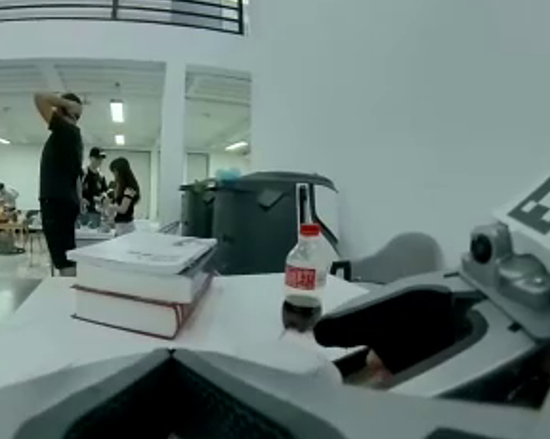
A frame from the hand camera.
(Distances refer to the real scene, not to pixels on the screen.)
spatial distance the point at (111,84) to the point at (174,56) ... 1.2 m
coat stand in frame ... no
